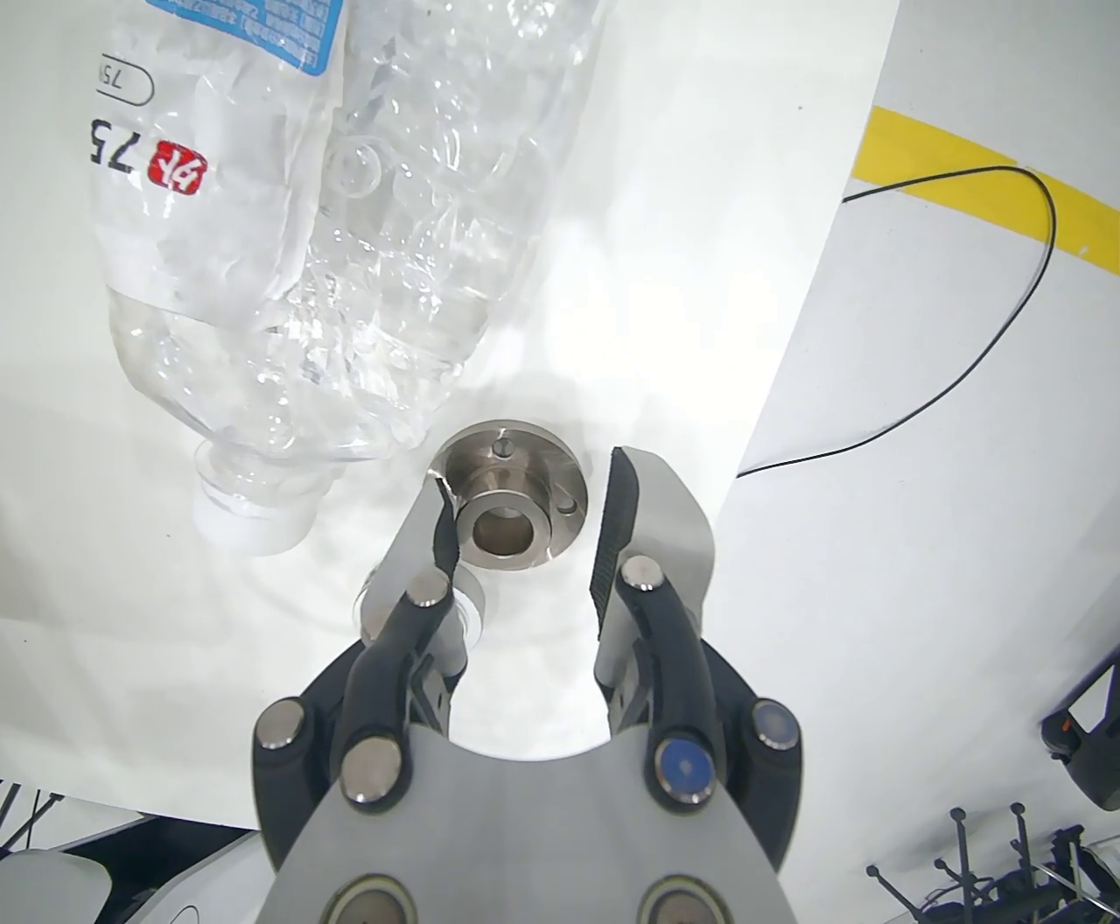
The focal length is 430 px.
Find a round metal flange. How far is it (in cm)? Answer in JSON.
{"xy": [516, 459], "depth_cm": 12.4}
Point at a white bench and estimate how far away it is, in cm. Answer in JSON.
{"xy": [656, 262], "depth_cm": 11.3}
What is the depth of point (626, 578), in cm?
8.2
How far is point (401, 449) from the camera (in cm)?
10.8
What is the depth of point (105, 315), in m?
0.113
